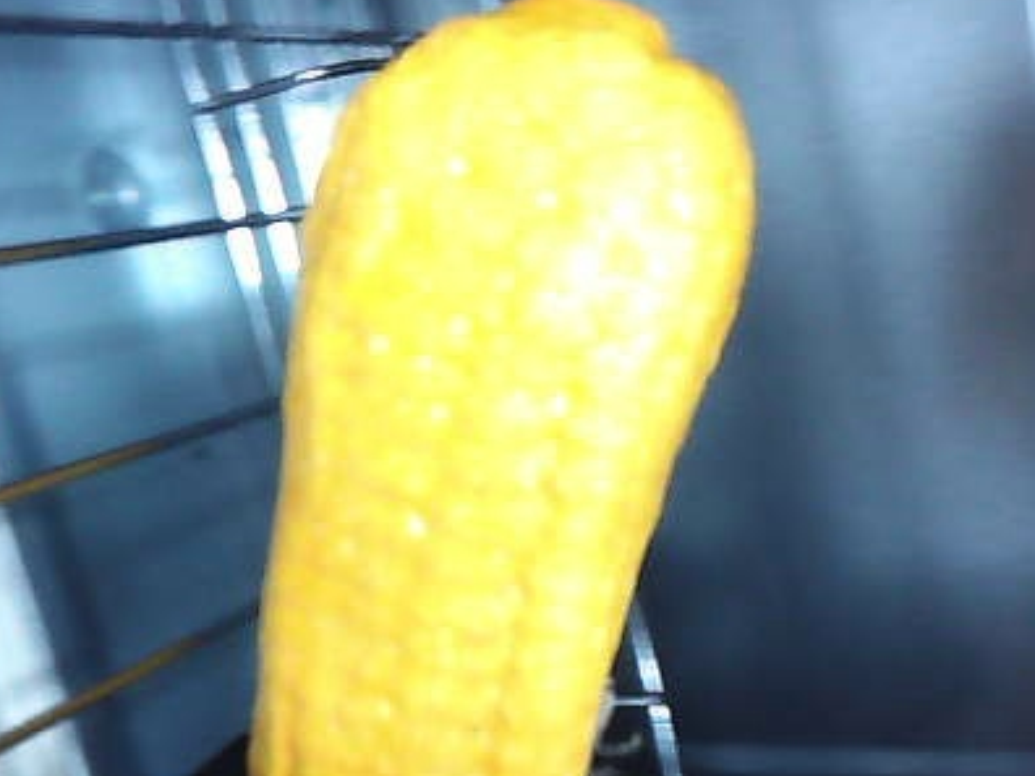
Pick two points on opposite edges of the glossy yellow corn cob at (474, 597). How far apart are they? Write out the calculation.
Physical size: about 3.0 cm
Opposite edges: (275, 548), (617, 633)
Apparent size = sqrt((617 - 275)^2 + (633 - 548)^2) = 352 px
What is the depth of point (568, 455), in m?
0.09
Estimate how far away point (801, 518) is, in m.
0.27
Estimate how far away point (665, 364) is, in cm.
9.4
